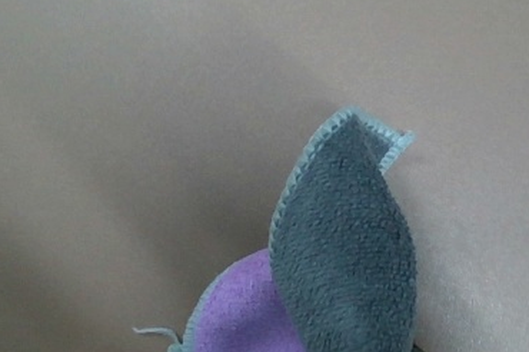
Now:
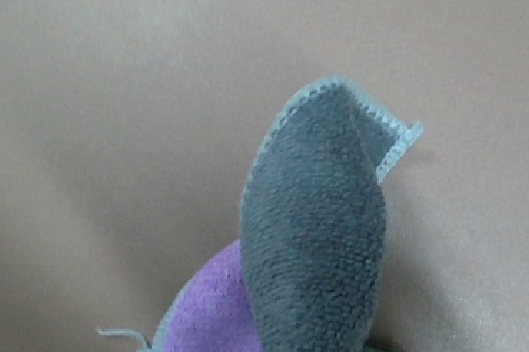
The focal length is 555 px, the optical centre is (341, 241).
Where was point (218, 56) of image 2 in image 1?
[222, 74]
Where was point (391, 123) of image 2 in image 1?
[385, 133]
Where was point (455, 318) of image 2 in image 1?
[448, 300]
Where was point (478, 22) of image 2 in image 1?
[458, 31]
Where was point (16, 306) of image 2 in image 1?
[57, 312]
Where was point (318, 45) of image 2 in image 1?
[313, 59]
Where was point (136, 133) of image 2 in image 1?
[152, 150]
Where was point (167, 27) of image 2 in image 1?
[173, 49]
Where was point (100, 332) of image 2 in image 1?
[135, 330]
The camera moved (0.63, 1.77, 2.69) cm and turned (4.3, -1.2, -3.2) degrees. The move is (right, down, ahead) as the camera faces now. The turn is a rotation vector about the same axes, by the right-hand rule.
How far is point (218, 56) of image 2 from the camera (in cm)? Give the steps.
Match in image 1: (222, 74)
Lens distortion: small
With the camera's turn undone = (222, 74) rotated by (-4.3, 1.2, 3.2) degrees = (244, 113)
Parallax in y = 113 − 56 = 57 px
Pixels from centre = 113 − 241 = -128 px
Depth = (focal length × move down − pixels from centre × move ahead) ÷ parallax = (555 × 1.77 − (-128) × 2.69) ÷ 57 = (982.35 − (-344.32)) ÷ 57 = 1326.67 ÷ 57 = 23.3 cm
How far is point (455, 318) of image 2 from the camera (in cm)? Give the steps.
Match in image 1: (448, 300)
Lens distortion: small
With the camera's turn undone = (448, 300) rotated by (-4.3, 1.2, 3.2) degrees = (457, 349)
Parallax in y = 349 − 318 = 31 px
Pixels from centre = 349 − 241 = 108 px
Depth = (focal length × move down − pixels from centre × move ahead) ÷ parallax = (555 × 1.77 − 108 × 2.69) ÷ 31 = (982.35 − 290.52) ÷ 31 = 691.83 ÷ 31 = 22.3 cm
